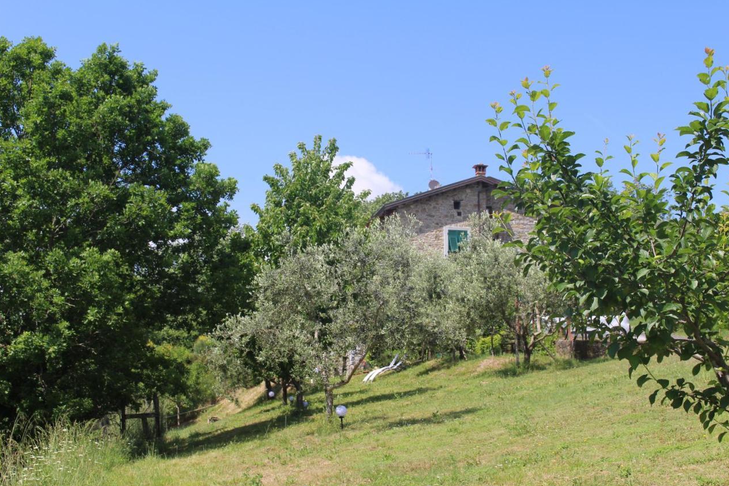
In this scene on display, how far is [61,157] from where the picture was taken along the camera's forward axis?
17894 mm

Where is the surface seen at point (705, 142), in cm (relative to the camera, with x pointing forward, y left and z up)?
(466, -252, 74)

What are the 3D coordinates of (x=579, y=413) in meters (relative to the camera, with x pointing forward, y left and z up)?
(14.91, -5.07, -4.03)

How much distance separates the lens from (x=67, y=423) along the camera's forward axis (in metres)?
13.6

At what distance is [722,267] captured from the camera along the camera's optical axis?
4539 millimetres

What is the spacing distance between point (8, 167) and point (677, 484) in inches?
671

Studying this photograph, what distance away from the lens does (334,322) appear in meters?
18.5

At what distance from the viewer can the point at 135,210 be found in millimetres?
17788

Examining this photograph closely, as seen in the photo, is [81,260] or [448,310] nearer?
[81,260]

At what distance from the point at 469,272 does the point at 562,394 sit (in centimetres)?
932

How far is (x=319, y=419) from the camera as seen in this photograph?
65.7ft

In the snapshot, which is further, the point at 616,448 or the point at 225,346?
the point at 225,346

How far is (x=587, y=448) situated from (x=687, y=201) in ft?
25.4

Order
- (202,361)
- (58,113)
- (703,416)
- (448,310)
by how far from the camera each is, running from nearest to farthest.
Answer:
(703,416) → (58,113) → (448,310) → (202,361)

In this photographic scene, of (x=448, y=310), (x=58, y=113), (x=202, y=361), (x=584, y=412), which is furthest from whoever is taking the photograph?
(x=202, y=361)

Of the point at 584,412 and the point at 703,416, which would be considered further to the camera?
the point at 584,412

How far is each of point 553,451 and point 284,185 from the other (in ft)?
68.0

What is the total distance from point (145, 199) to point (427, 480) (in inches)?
467

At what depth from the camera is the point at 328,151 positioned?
103ft

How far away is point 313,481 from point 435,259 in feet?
73.4

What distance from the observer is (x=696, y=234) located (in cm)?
459

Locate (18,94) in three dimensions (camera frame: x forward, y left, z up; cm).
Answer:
(1958, 1076, 460)

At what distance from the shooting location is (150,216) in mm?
17804
